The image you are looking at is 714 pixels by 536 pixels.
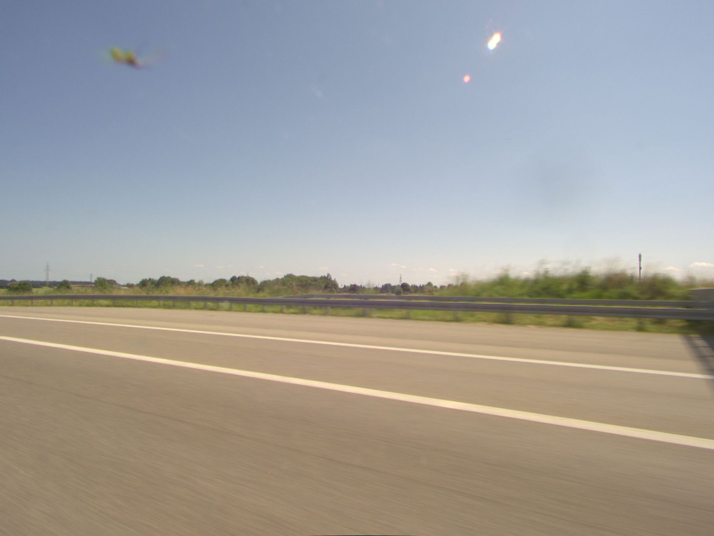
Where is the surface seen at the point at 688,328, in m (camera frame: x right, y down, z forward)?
(10.78, 1.88, 14.12)

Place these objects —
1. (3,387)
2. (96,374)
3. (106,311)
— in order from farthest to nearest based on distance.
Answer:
(106,311) → (96,374) → (3,387)

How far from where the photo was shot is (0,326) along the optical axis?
15.1 metres

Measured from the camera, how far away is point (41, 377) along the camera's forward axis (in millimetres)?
6873

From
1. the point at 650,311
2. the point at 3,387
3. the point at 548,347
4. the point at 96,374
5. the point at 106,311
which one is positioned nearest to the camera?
the point at 3,387

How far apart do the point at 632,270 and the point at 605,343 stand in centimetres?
793

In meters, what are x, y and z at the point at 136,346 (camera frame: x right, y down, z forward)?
(-5.13, 1.76, 10.23)

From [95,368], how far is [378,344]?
5.81 m

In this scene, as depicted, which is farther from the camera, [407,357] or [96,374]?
[407,357]

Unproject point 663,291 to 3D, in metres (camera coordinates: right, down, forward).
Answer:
(10.94, 0.80, 15.53)

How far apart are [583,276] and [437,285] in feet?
21.2

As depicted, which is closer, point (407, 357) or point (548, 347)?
point (407, 357)

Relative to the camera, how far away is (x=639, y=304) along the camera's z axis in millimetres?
13381

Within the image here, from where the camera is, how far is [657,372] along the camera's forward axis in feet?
23.9

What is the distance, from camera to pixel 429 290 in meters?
22.1

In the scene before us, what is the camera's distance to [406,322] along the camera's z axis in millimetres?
16084

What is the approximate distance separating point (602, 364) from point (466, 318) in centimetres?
861

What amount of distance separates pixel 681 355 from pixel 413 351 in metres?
5.56

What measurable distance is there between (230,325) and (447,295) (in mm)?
9797

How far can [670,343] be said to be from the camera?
35.2ft

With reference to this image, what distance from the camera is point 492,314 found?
1607 cm

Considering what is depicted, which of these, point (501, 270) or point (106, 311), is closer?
point (501, 270)

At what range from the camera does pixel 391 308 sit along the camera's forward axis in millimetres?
17736
